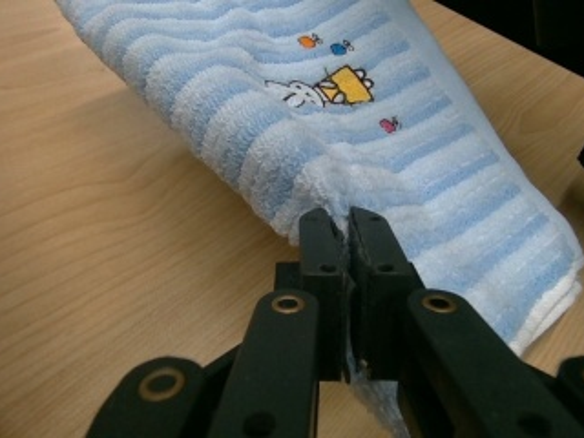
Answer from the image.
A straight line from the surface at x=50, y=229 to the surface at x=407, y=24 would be 8.2 inches long.
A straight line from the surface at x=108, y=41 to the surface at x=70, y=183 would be 2.9 inches long.
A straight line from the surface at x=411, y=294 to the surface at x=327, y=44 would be 6.8 inches long.
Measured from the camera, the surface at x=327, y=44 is 8.2 inches away.
